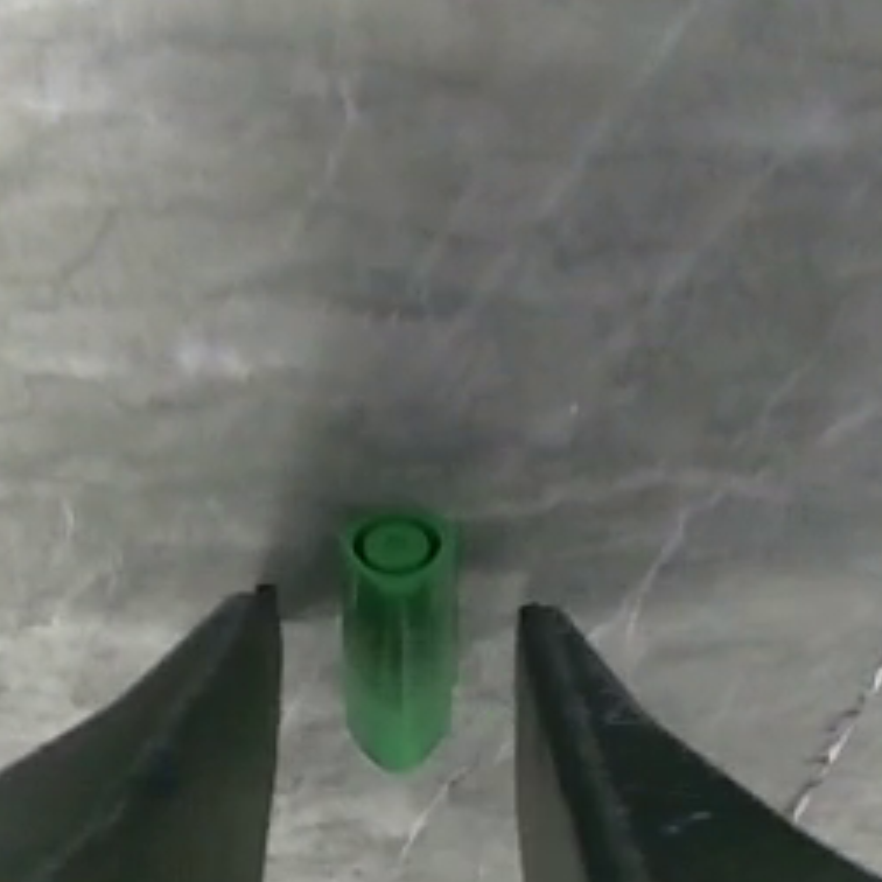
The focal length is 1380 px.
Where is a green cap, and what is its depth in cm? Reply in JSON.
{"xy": [400, 554], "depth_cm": 14.3}
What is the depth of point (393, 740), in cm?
15.7
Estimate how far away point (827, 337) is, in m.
0.135
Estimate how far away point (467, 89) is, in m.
0.116
